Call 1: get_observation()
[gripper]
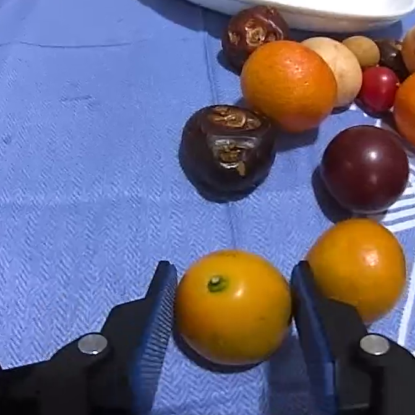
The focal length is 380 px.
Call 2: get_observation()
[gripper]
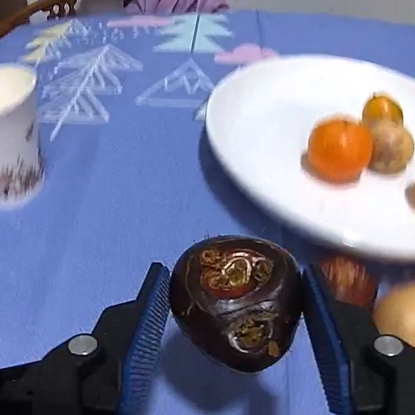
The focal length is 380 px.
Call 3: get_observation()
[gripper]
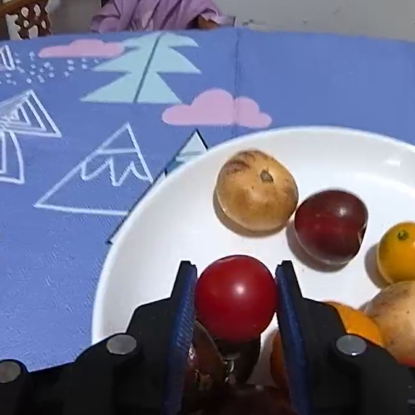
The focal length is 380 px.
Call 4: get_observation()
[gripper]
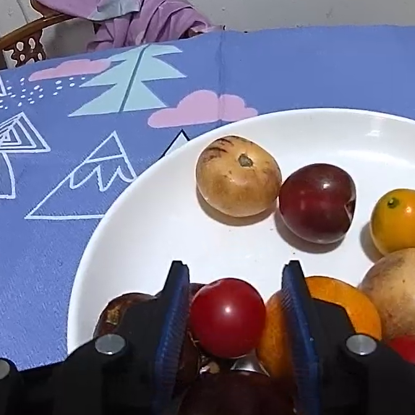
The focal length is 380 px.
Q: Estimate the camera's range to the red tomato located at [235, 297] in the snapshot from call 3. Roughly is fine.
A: Estimated at 4 inches.
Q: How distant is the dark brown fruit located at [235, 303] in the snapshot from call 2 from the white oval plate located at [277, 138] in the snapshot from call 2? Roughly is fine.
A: They're about 9 inches apart.
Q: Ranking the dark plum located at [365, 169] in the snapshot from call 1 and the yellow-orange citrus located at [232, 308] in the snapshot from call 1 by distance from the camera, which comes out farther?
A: My answer is the dark plum.
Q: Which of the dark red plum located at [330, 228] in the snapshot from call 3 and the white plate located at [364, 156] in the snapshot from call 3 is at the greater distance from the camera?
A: The white plate lies farther out.
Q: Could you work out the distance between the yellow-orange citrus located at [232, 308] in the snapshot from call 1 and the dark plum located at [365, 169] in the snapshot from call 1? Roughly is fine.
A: roughly 3 inches
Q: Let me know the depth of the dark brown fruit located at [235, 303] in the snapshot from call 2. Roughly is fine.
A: About 4 inches from the camera.
